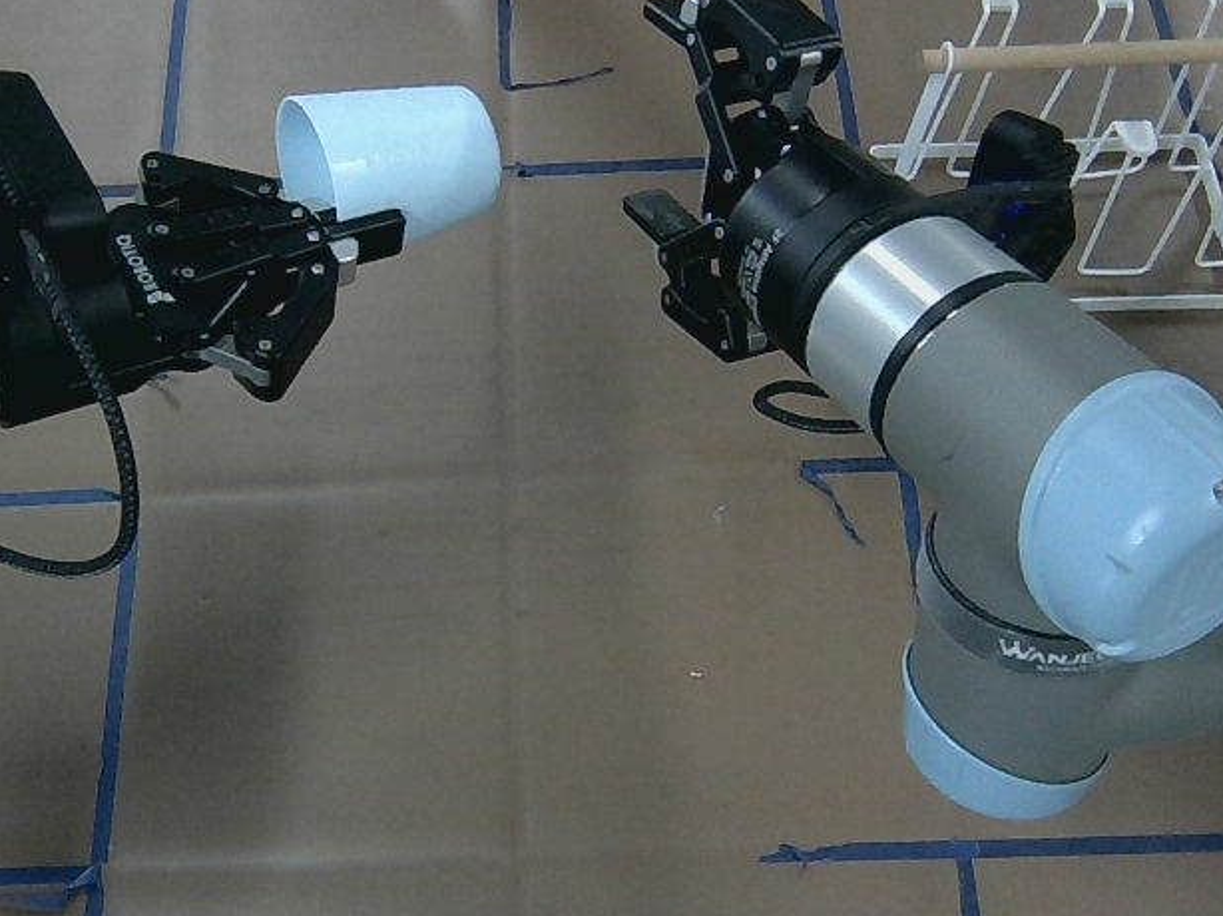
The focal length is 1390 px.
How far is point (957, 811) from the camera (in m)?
0.786
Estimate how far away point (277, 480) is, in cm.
89.5
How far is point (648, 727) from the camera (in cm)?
81.3
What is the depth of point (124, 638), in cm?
85.6
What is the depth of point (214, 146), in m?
1.005
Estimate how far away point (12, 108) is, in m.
0.479
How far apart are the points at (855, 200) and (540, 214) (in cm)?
49.6
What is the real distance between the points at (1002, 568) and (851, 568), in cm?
42.2
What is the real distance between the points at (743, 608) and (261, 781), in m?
0.304
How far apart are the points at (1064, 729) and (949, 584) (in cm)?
6.9
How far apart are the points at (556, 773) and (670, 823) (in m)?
0.070
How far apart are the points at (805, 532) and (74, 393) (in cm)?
49.1
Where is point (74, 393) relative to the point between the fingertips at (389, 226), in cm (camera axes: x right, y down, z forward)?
-11.4, 7.9, -7.7
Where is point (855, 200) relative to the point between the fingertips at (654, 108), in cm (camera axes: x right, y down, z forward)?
5.3, 7.0, -13.5
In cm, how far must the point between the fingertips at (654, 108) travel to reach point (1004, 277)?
22.1
